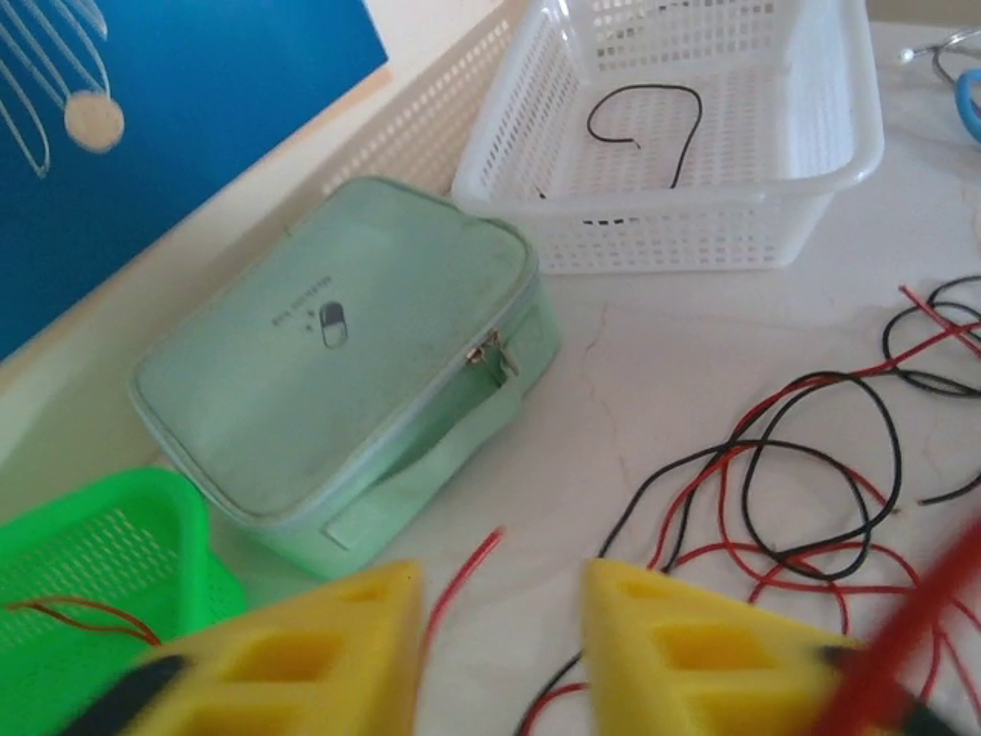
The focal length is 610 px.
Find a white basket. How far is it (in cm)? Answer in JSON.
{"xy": [782, 69], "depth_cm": 54.9}
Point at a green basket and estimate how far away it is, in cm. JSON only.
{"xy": [120, 543], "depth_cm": 38.4}
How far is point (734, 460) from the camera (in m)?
0.36
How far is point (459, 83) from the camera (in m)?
0.59
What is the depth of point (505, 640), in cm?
33.6
